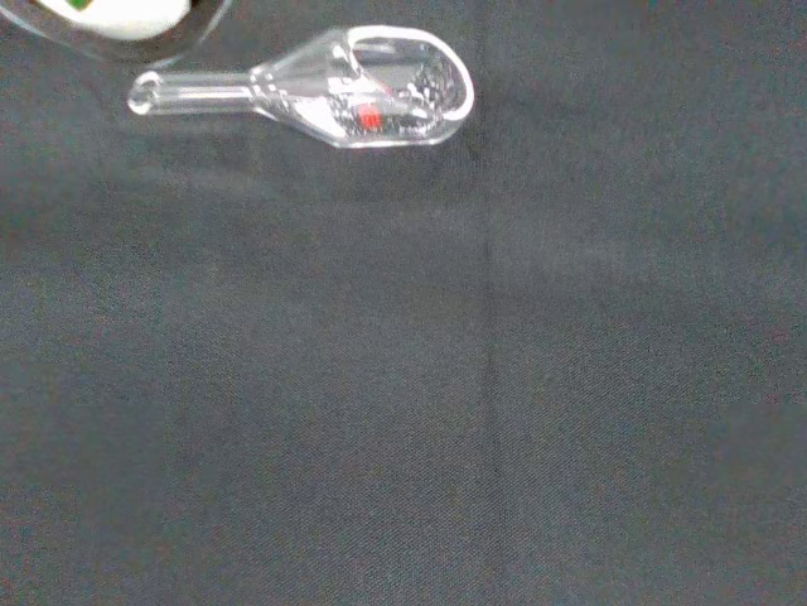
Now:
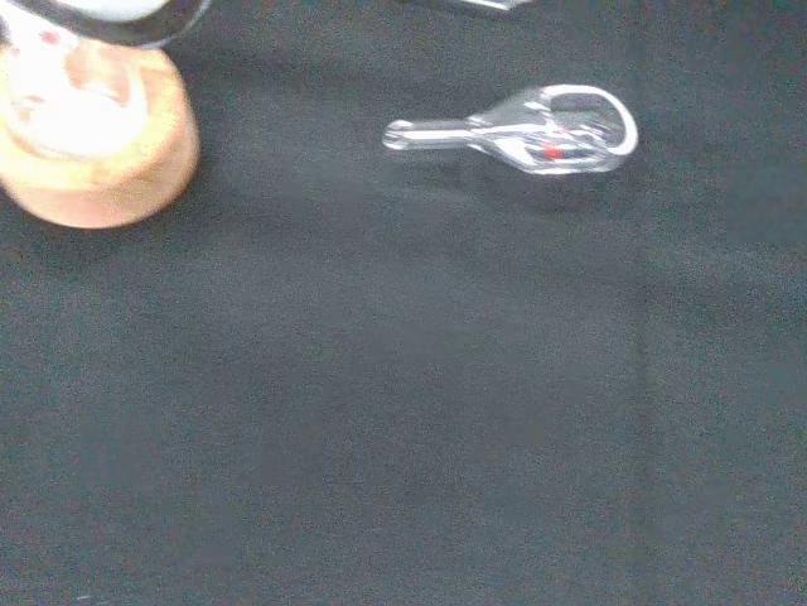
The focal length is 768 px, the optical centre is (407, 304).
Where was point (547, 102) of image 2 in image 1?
[359, 50]
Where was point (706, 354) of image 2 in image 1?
[571, 379]
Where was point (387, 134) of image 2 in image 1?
[133, 92]
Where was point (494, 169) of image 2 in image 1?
[292, 144]
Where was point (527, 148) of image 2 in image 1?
[335, 114]
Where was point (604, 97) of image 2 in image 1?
[434, 46]
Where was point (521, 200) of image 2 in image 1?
[326, 182]
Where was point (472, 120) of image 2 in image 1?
[255, 73]
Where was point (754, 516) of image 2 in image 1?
[639, 598]
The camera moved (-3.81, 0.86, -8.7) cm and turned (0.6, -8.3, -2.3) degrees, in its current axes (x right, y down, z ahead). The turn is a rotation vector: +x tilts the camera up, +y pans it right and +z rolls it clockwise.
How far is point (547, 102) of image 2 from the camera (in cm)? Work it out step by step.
In image 1: (359, 50)
Lens distortion: small
Corrected for the turn = (359, 50) rotated by (-0.6, 8.3, 2.3) degrees = (480, 59)
Parallax in x = 480 - 547 = -67 px
Pixels from centre = 480 - 407 = 73 px
Depth = (focal length * move right - pixels from centre * move ahead) / parallax = (768 * (-3.81) - 73 * (-8.7)) / (-67) = (-2926.08 - (-635.1)) / (-67) = -2290.98 / (-67) = 34.2 cm
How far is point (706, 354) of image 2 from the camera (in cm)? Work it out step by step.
In image 1: (571, 379)
Lens distortion: small
Corrected for the turn = (571, 379) rotated by (-0.6, 8.3, 2.3) degrees = (689, 400)
Parallax in y = 400 - 354 = 46 px
Pixels from centre = 400 - 304 = 96 px
Depth = (focal length * move down - pixels from centre * move ahead) / parallax = (768 * 0.86 - 96 * (-8.7)) / 46 = (660.48 - (-835.2)) / 46 = 1495.68 / 46 = 32.5 cm
